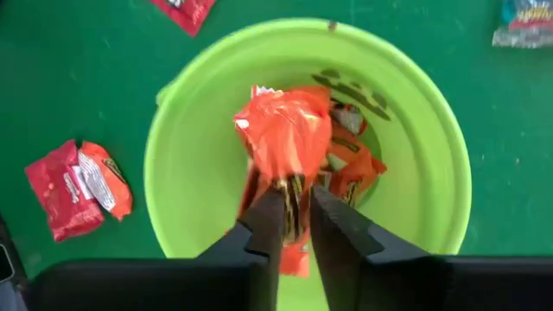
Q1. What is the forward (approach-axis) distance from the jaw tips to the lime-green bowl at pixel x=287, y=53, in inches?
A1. 2.2 in

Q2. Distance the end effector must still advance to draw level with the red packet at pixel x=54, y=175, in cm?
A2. 16.8 cm

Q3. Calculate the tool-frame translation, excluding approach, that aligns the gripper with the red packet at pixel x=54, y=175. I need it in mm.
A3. 241 mm to the left, then 68 mm down

